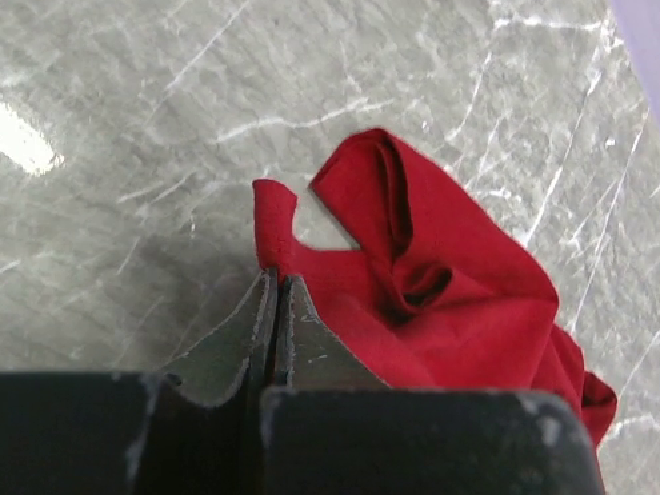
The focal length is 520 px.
Input: Quick one: depth of the spot at pixel [563, 362]? Tell me briefly.
Output: Maybe 43.2 cm.
Input: Quick one: depth of the spot at pixel [523, 378]? Tell me briefly.
Output: Maybe 35.1 cm.
Input: Quick one: depth of the spot at pixel [63, 151]? Tell me briefly.
Output: Maybe 22.2 cm.
Input: Quick one: depth of the spot at pixel [648, 252]? Tell me briefly.
Output: Maybe 57.7 cm.
Input: Quick one: depth of the spot at pixel [348, 111]? Tell me briefly.
Output: Maybe 31.6 cm.
Input: Quick one: depth of the spot at pixel [375, 150]? Tell me briefly.
Output: Maybe 31.8 cm.
Input: distance camera the spot at pixel [354, 243]
Answer in a sentence.
Output: It's 32.5 cm away.
